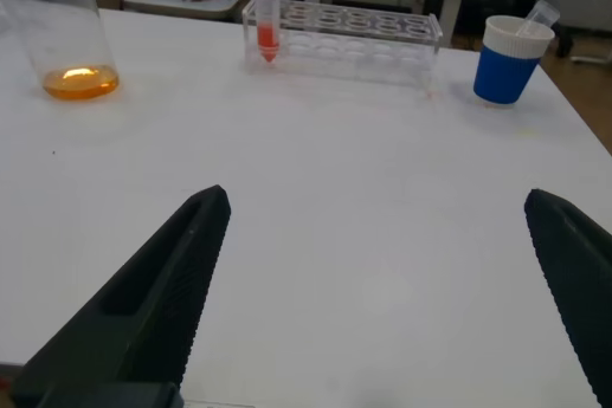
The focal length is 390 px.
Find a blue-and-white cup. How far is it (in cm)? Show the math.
Location: (513, 51)
Edges: (479, 55), (535, 66)
Size in pixels = sqrt((535 - 479)^2 + (66 - 55)^2) = 57 px
Physical size ≈ 6.5 cm
Depth = focal length * physical size / size in pixels = 390 * 6.5 / 57 = 44.5 cm
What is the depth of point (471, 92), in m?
0.52
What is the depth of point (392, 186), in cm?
36.1
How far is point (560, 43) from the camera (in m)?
2.69
